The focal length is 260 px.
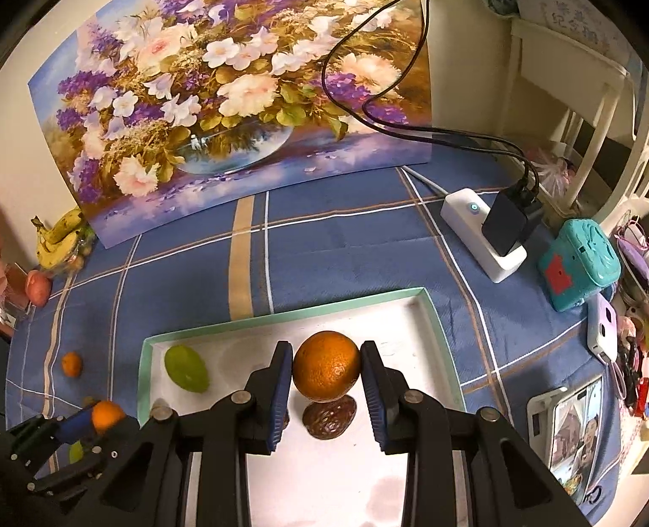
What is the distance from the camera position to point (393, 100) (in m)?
0.288

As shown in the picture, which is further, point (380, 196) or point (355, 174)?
point (355, 174)

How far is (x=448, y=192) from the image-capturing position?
1.058 ft

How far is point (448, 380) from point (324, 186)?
0.283 meters

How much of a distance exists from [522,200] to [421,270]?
0.423ft

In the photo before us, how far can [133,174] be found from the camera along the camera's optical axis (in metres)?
0.295

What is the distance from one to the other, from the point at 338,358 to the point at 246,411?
0.162 feet

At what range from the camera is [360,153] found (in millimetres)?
340

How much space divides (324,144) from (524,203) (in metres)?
0.254

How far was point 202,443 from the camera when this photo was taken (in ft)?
0.191

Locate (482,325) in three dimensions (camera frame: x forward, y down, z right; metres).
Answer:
(0.214, 0.057, 0.154)

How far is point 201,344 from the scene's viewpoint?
240 mm

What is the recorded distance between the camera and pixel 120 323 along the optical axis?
26.8 centimetres

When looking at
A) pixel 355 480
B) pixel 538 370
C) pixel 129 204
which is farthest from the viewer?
pixel 129 204

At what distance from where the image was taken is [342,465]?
0.166 meters

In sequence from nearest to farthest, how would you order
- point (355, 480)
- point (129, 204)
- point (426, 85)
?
point (355, 480), point (426, 85), point (129, 204)

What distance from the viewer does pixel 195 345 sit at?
239 millimetres

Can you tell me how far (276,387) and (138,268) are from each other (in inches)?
13.96

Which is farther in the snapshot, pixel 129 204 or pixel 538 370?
pixel 129 204

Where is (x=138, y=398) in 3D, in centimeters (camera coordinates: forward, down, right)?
(18.5, 13.2, -18.7)

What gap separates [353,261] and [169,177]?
0.288 meters

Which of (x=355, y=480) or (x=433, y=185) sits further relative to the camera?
(x=433, y=185)

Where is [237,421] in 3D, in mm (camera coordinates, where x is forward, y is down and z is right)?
(63, 46, -25)
